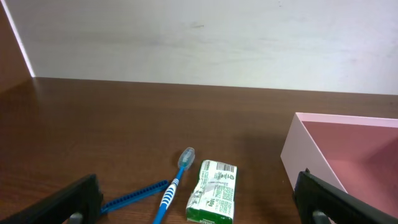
Input: Which is closer: the container located at (305, 149), the surface at (342, 154)? Answer in a sentence.
Output: Looking at the container located at (305, 149) and the surface at (342, 154), the camera sits closer to the container located at (305, 149).
Input: Q: distance between the toothbrush located at (168, 197) and the container located at (305, 149)? Answer in a sentence.
Output: distance from the toothbrush located at (168, 197) to the container located at (305, 149) is roughly 19.4 centimetres
Input: Check whether the surface at (372, 194) lies at a greater depth than the surface at (237, 27).
Output: No.
